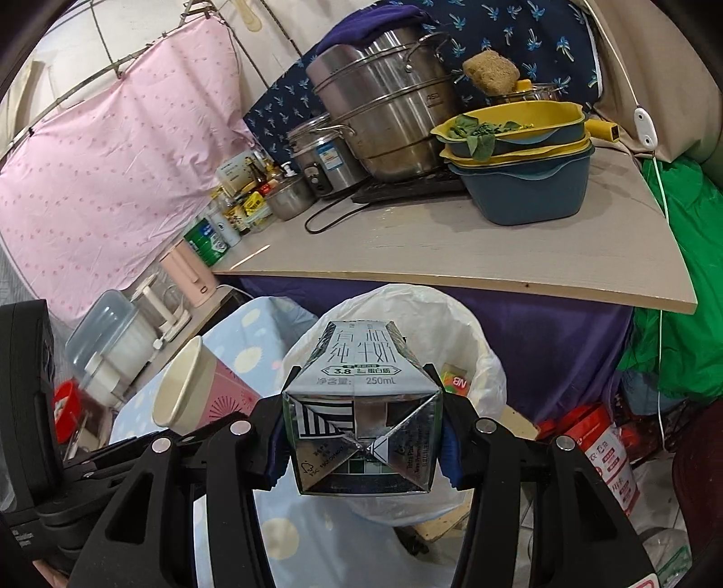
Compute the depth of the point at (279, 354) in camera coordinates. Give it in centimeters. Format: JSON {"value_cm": 44.1}
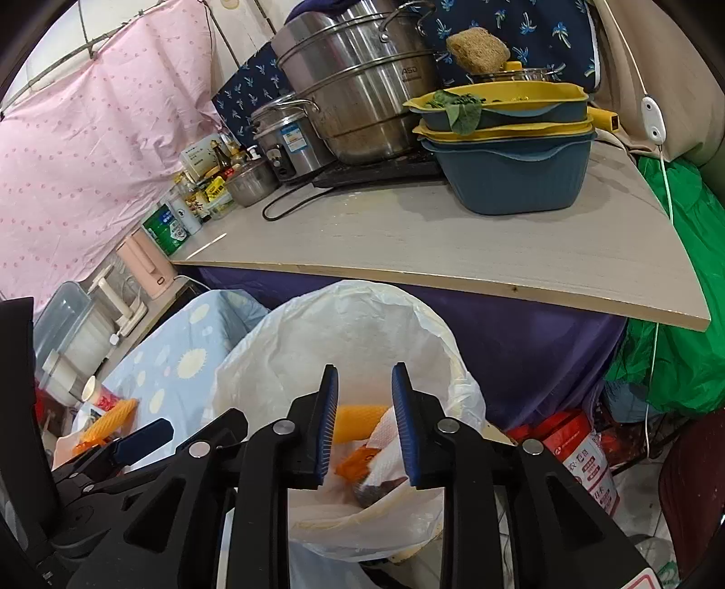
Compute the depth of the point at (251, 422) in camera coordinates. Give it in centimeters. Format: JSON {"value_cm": 26.9}
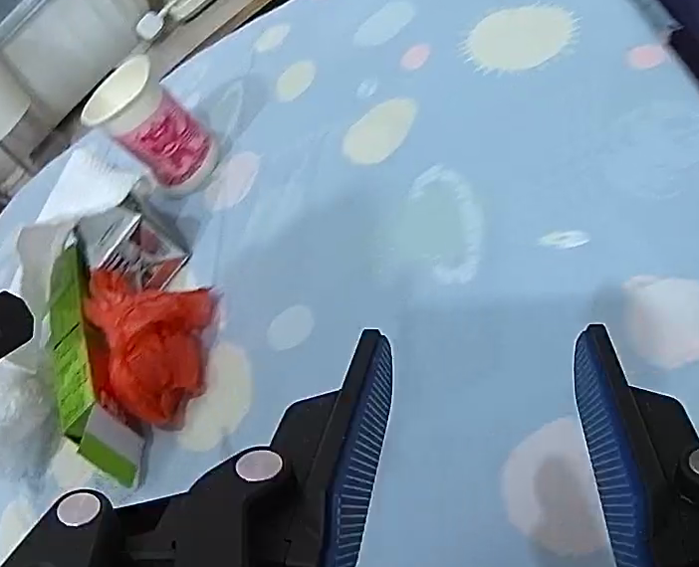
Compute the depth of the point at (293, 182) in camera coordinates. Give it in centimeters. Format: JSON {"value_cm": 34.3}
